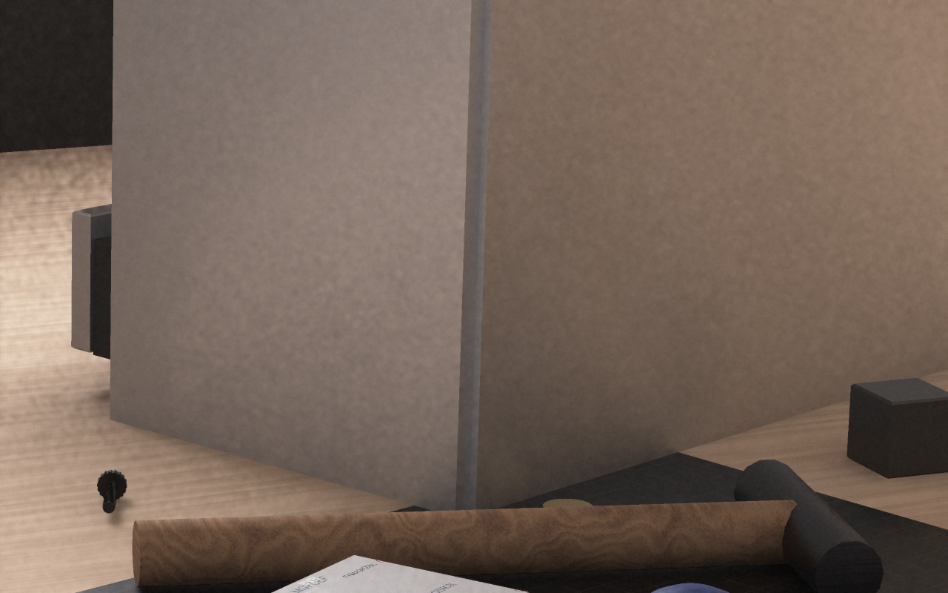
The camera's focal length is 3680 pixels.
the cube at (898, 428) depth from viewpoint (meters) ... 1.55
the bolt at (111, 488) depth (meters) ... 1.47
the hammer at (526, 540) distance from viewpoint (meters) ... 1.39
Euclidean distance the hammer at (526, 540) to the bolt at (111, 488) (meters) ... 0.18
